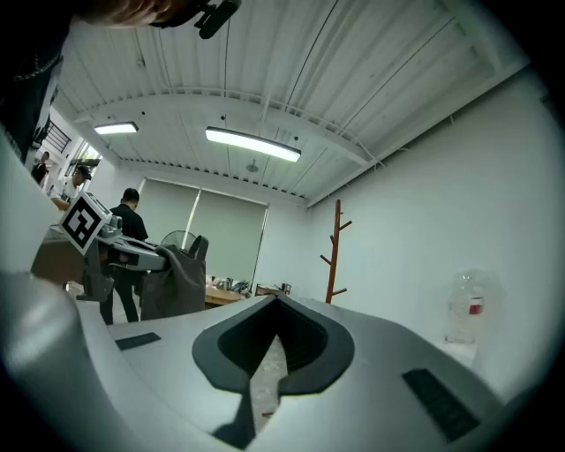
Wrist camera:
[request] Point to a coat rack, then give the depth in metres.
[reply] 335,253, 0.75 meters
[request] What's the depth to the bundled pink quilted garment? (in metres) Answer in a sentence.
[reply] No bundled pink quilted garment in view, so I can't say.
[request] Let me know whether the spot at 330,250 is farther from the camera than 1.5 meters.
[reply] Yes.
